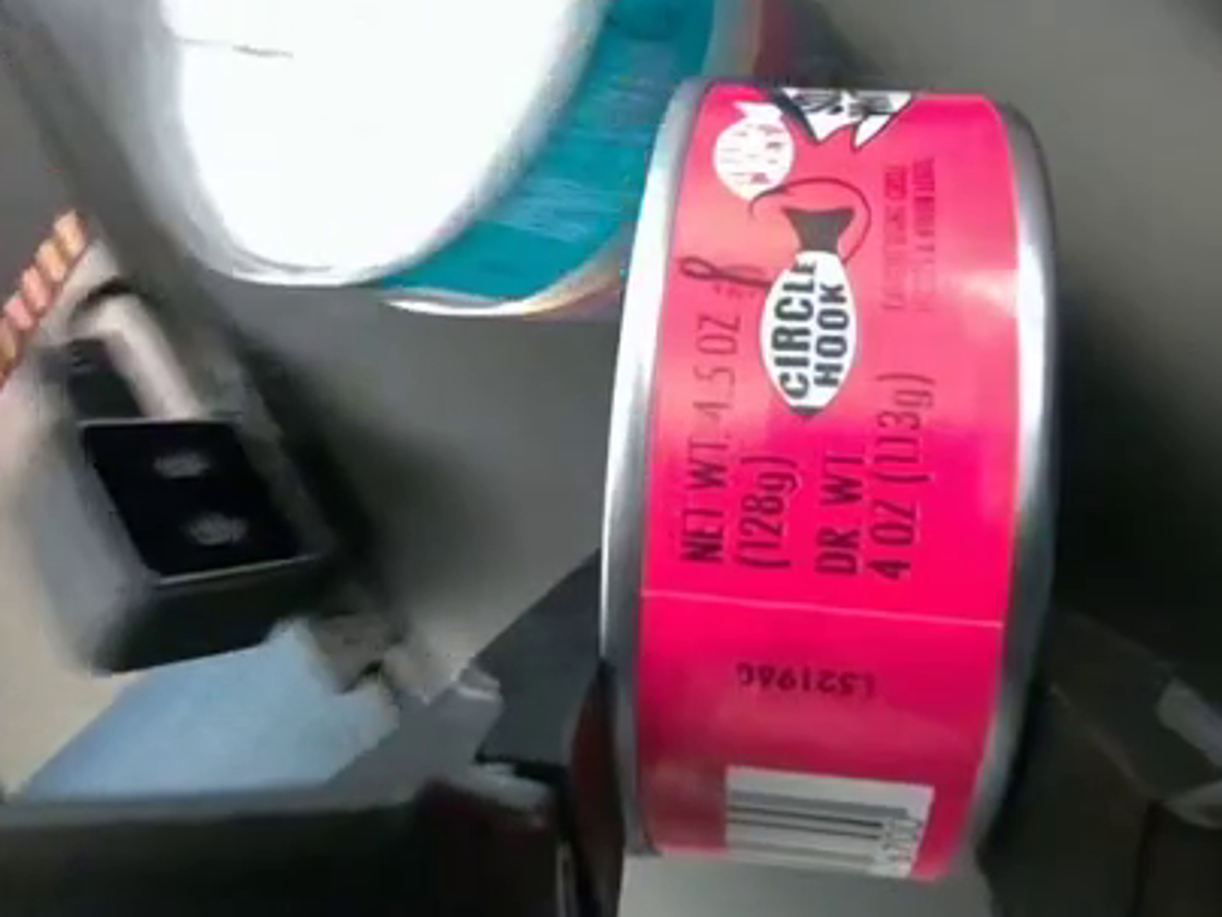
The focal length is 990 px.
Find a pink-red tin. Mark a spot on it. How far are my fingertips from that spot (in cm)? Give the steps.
Where the fingertips would meet: pixel (806, 594), depth ≈ 10.9 cm
Pink-red tin: pixel (827, 458), depth ≈ 7.3 cm
Forward = object depth - fingertip depth = 7.3 - 10.9 = -3.6 cm
Right of the fingertips ≈ -0.2 cm
Down from the fingertips ≈ -1.6 cm
Total distance = √(forward² + right² + down²) = √((-3.6)² + (-0.2)² + (-1.6)²) = 3.9 cm
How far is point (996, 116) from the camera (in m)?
0.09
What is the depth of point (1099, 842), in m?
0.06
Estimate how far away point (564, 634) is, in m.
0.08
